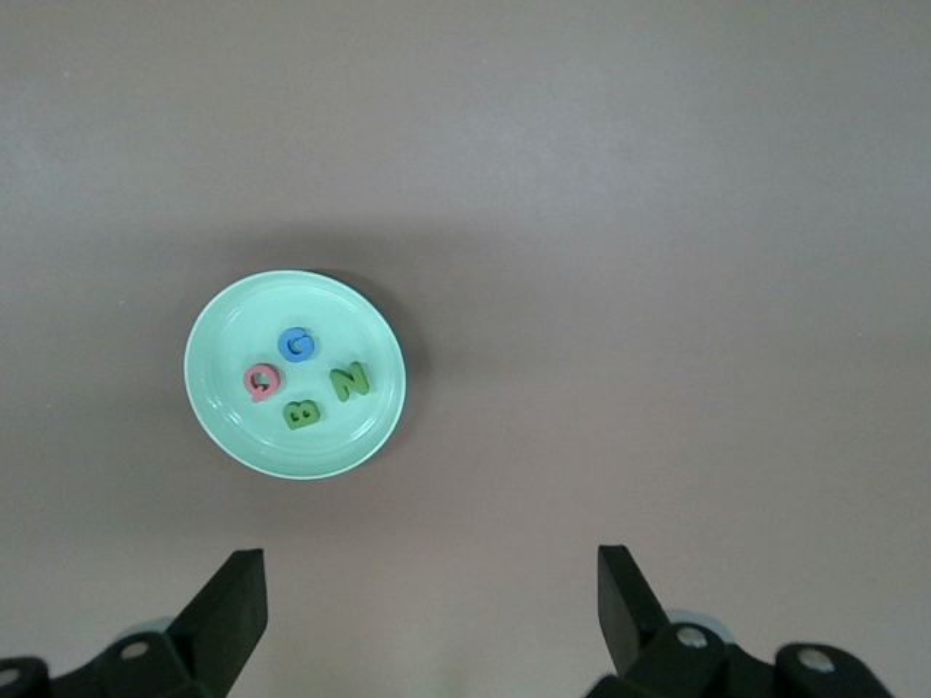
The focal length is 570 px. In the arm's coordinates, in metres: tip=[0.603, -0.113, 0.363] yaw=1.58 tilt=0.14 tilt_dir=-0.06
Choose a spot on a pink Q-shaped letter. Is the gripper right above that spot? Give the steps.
Pink Q-shaped letter: at (264, 381)
Where the gripper would land: (456, 316)
Offset right in the picture ≈ -0.182 m
Offset up in the picture ≈ -0.058 m
Picture right, in the arm's axes = (cos(yaw), sin(yaw)) = (cos(1.58), sin(1.58)) = (-0.009, 1.000)
Picture up, in the arm's axes = (-sin(yaw), cos(yaw)) = (-1.000, -0.009)
Move = offset right × picture right + offset up × picture up = -0.182 × (-0.009, 1.000) + (-0.058) × (-1.000, -0.009) = (0.060, -0.181) m
Goal = tip + move = (0.603, -0.113) + (0.060, -0.181) = (0.663, -0.294) m
Distance to move = √(0.060² + (-0.181)²) = 0.191 m
Lined up (within 0.02 m)? 0.191 ≥ 0.02, so no
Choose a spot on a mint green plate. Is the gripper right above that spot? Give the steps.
Mint green plate: at (237, 330)
Where the gripper would land: (456, 316)
Offset right in the picture ≈ -0.200 m
Offset up in the picture ≈ -0.009 m
Picture right, in the arm's axes = (cos(yaw), sin(yaw)) = (cos(1.58), sin(1.58)) = (-0.009, 1.000)
Picture up, in the arm's axes = (-sin(yaw), cos(yaw)) = (-1.000, -0.009)
Move = offset right × picture right + offset up × picture up = -0.200 × (-0.009, 1.000) + (-0.009) × (-1.000, -0.009) = (0.011, -0.200) m
Goal = tip + move = (0.603, -0.113) + (0.011, -0.200) = (0.614, -0.313) m
Distance to move = √(0.011² + (-0.200)²) = 0.200 m
Lined up (within 0.02 m)? 0.200 ≥ 0.02, so no
